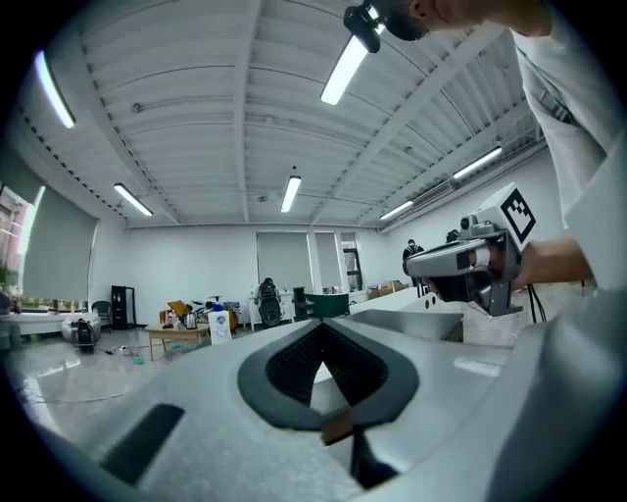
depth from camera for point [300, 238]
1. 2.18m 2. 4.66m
2. 4.66m
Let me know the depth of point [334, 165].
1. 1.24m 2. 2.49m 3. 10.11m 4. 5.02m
2. 2.49m
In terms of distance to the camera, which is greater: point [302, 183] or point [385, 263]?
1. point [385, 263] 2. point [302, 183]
1. point [385, 263]
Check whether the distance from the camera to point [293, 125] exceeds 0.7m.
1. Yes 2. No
1. Yes
